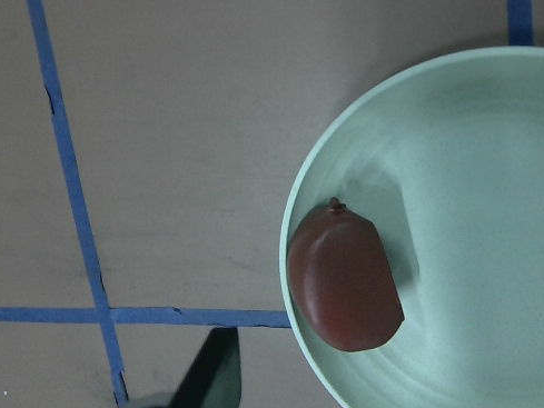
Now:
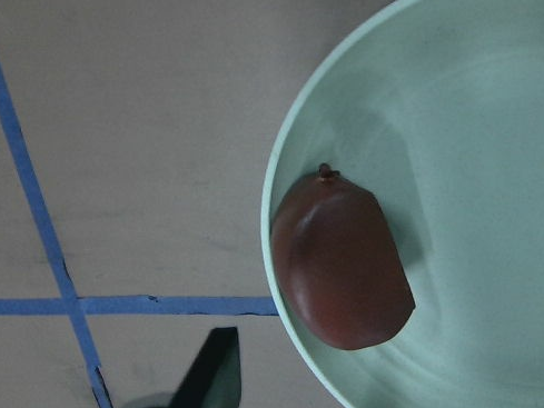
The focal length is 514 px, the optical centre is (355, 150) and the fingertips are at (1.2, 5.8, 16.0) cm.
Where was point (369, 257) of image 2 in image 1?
[368, 274]
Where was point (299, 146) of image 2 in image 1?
[314, 182]
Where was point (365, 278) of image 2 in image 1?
[364, 291]
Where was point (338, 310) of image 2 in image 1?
[341, 316]
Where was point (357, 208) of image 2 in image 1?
[360, 234]
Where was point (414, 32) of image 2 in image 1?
[410, 97]
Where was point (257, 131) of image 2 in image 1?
[278, 169]
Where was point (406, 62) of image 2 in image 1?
[403, 120]
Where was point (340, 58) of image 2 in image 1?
[352, 114]
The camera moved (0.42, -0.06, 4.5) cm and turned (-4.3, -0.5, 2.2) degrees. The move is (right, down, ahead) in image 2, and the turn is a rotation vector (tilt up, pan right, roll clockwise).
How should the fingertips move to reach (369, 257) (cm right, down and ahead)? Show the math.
Same point in image 1: (368, 274)
Lens distortion: small
With the camera's turn undone = (368, 274) rotated by (4.3, 0.5, -2.2) degrees = (376, 233)
Shift in y = 233 - 257 = -24 px
Pixels from centre = 233 - 150 = 83 px
Depth = (focal length * move down - pixels from centre * move ahead) / shift = (514 * (-0.06) - 83 * 4.5) / (-24) = (-30.84 - 373.5) / (-24) = -404.34 / (-24) = 16.8 cm
Right of the camera = (x - centre x) * depth / focal length = (369 - 355) * 16.8 / 514 = 0.5 cm
Down from the camera = (y - centre y) * depth / focal length = (257 - 150) * 16.8 / 514 = 3.5 cm
Offset = (right, down, depth) - fingertips = (0.5, 3.5, 16.8) - (1.2, 5.8, 16.0) = (-0.7, -2.3, 0.8) cm
If I closed now, would that point be between the fingertips? no
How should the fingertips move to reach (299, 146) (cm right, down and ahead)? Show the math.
Same point in image 1: (314, 182)
Lens distortion: small
With the camera's turn undone = (314, 182) rotated by (4.3, 0.5, -2.2) degrees = (319, 145)
Shift in x = 319 - 299 = 20 px
Pixels from centre = 319 - 355 = -36 px
Depth = (focal length * move right - pixels from centre * move ahead) / shift = (514 * 0.42 - (-36) * 4.5) / 20 = (215.88 - (-162)) / 20 = 377.88 / 20 = 18.9 cm
Right of the camera = (x - centre x) * depth / focal length = (299 - 355) * 18.9 / 514 = -2.1 cm
Down from the camera = (y - centre y) * depth / focal length = (146 - 150) * 18.9 / 514 = -0.1 cm
Offset = (right, down, depth) - fingertips = (-2.1, -0.1, 18.9) - (1.2, 5.8, 16.0) = (-3.3, -5.9, 2.9) cm
If I closed now, would that point be between the fingertips? no
